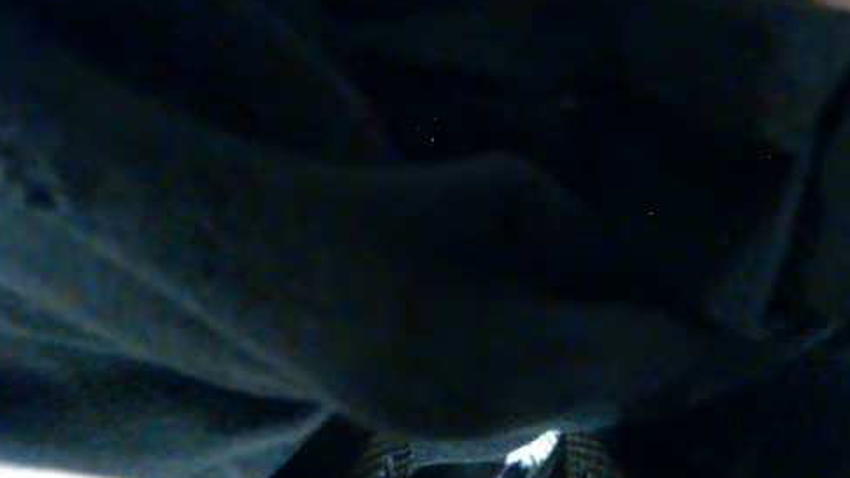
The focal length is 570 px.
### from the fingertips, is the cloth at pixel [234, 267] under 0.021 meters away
No

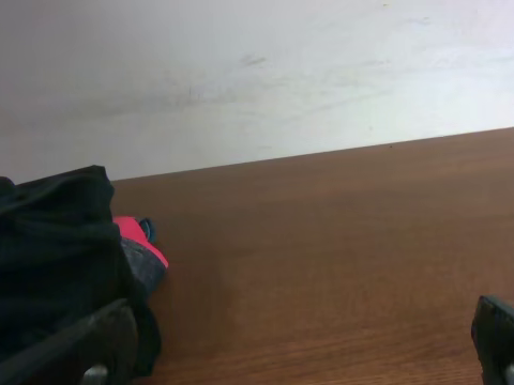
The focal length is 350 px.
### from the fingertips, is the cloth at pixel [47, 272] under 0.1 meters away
No

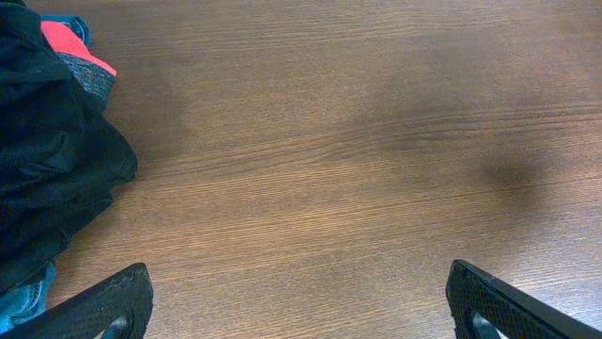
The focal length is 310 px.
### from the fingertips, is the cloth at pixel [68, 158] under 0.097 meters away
No

